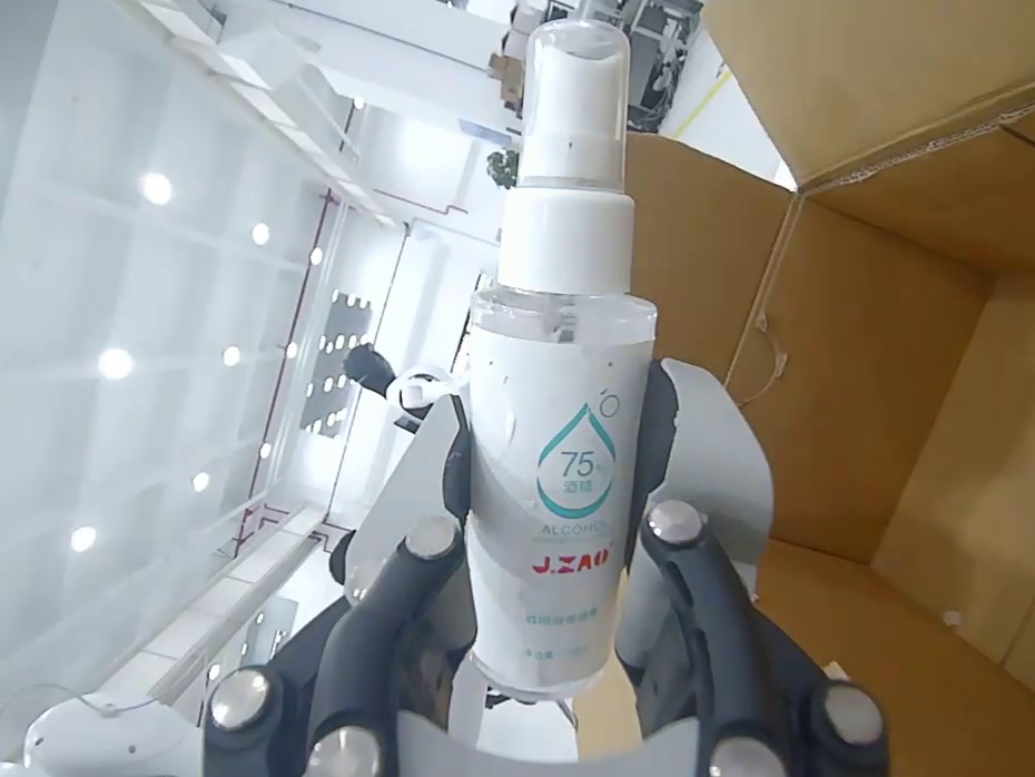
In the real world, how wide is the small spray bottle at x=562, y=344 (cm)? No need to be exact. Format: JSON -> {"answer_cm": 4}
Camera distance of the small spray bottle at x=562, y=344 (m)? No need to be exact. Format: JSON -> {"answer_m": 0.10}
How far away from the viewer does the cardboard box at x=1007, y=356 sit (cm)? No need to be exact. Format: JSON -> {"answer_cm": 32}
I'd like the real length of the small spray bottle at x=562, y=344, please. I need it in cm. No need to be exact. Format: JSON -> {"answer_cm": 15}
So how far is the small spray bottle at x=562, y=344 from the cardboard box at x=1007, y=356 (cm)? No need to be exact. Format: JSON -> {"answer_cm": 36}
